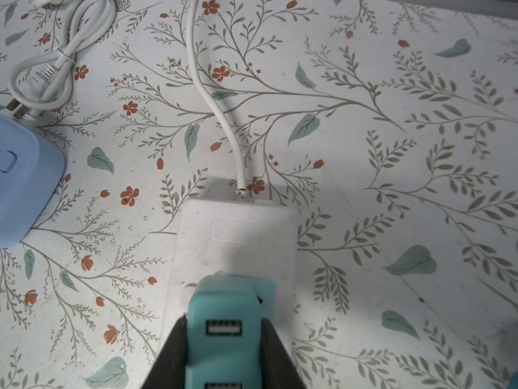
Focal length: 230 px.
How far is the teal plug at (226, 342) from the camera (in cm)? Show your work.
Actual span ≈ 2.5 cm
Endpoints: (187, 341), (261, 344)
Apparent span = sqrt((261 - 187)^2 + (344 - 341)^2) = 74 px
Depth = focal length * actual span / apparent span = 230 * 2.5 / 74 = 7.8 cm
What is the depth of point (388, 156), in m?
0.175
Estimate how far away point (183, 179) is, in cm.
19.4
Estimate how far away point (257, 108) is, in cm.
20.0
